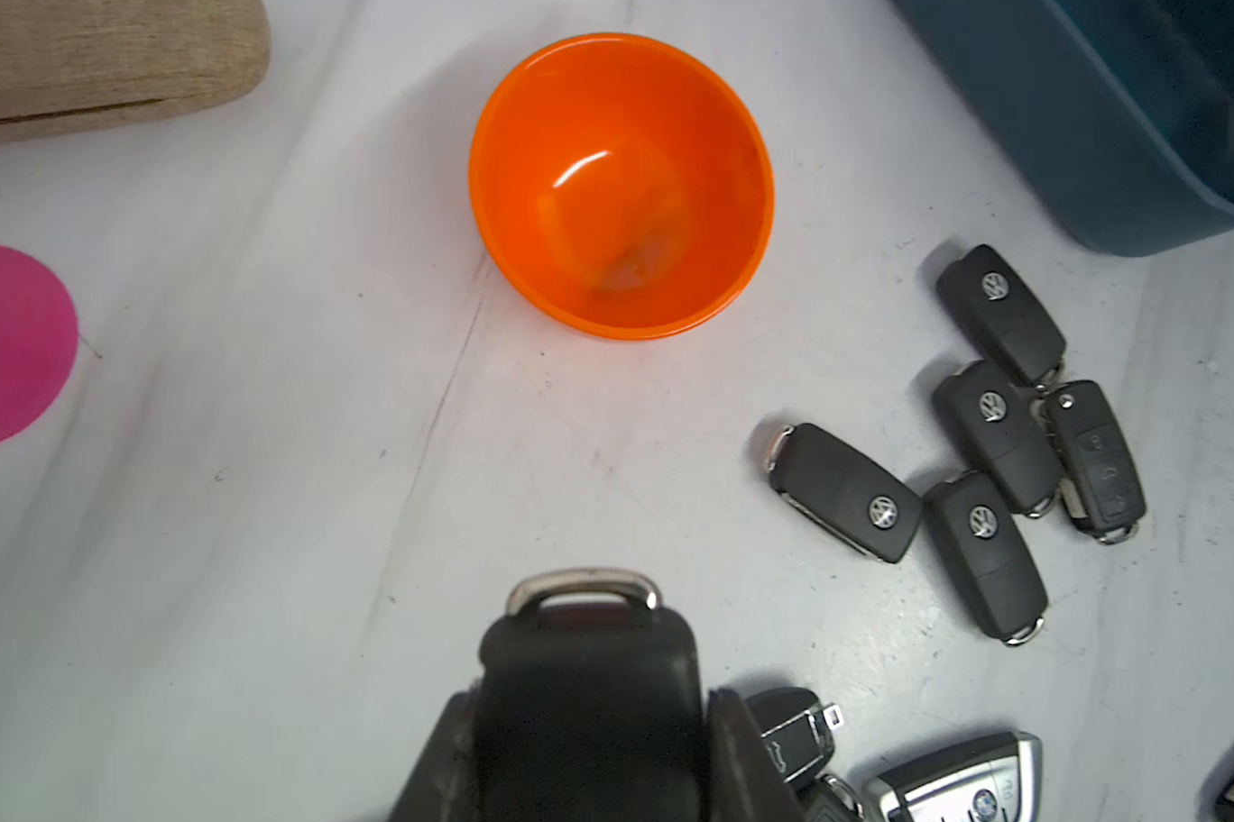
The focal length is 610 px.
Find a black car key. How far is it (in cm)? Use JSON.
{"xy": [827, 479], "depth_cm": 24.9}
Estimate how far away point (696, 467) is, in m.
0.257
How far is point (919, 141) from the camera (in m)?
0.308
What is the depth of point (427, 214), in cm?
26.0
